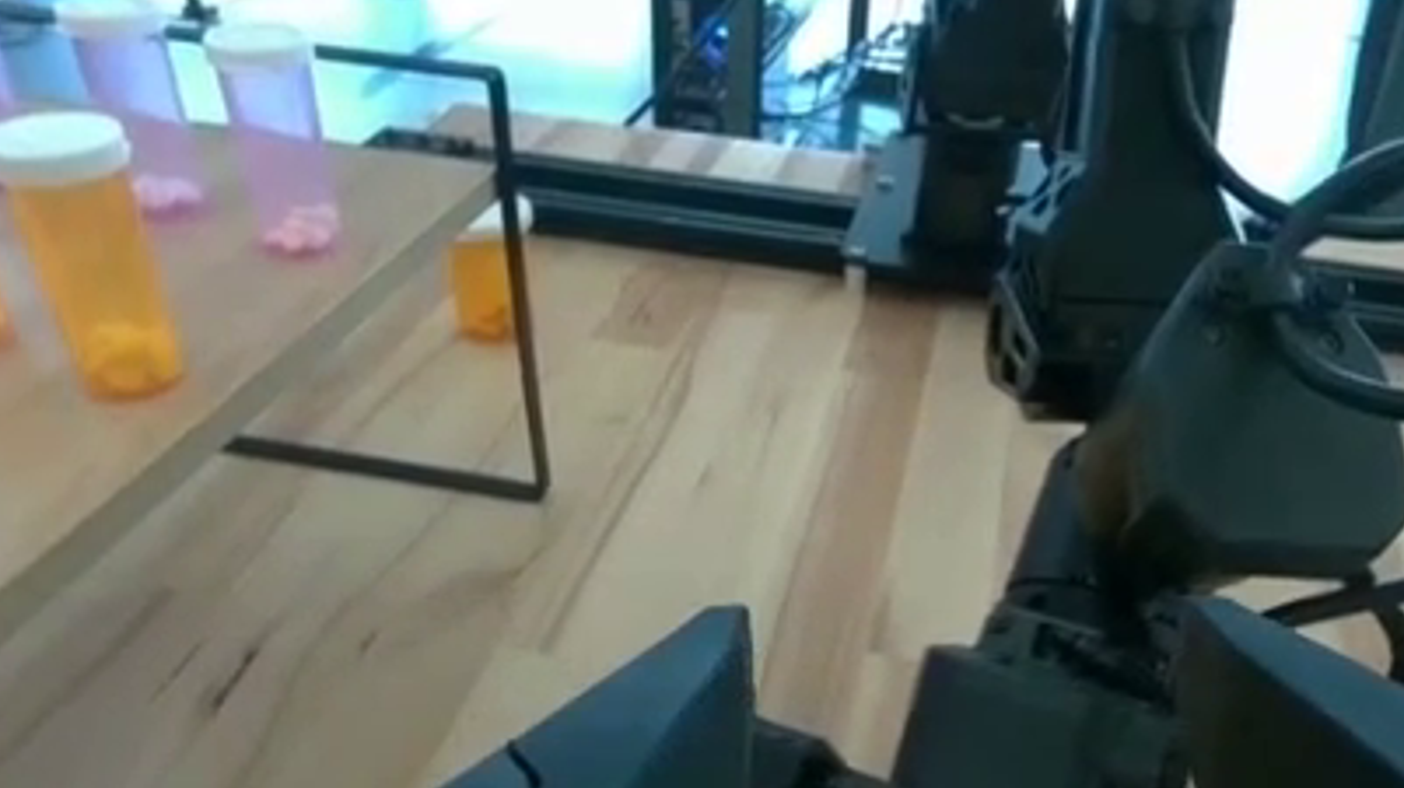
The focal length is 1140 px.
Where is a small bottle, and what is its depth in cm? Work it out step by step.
Position in the image: (57, 152)
Edge pixels: (40, 113), (164, 391)
Span in the image = √((164 - 40)² + (391 - 113)²) = 304 px
Real span ≈ 6.5 cm
Depth = focal length · real span / span in the image = 1140 · 6.5 / 304 = 24.4 cm
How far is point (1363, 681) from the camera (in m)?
0.09
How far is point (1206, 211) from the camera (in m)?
0.32
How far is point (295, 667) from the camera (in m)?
0.40
